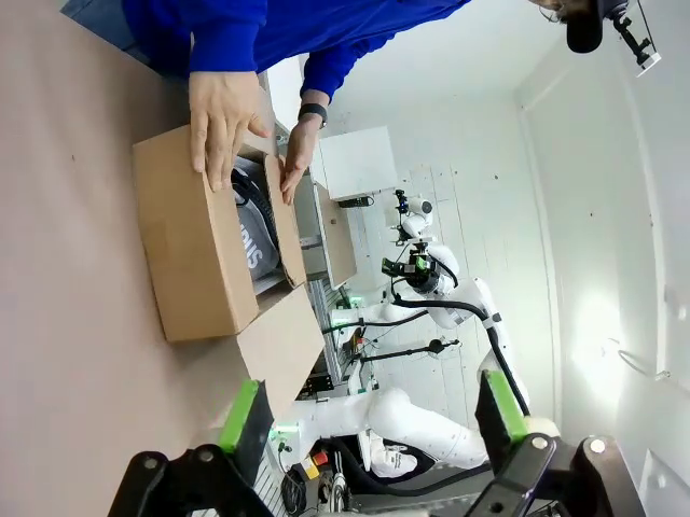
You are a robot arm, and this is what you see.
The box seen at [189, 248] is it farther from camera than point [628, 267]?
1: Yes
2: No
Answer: 2
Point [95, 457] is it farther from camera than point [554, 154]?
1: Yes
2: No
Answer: 2
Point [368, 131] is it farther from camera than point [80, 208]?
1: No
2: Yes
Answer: 2
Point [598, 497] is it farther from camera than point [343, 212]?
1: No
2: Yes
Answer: 1
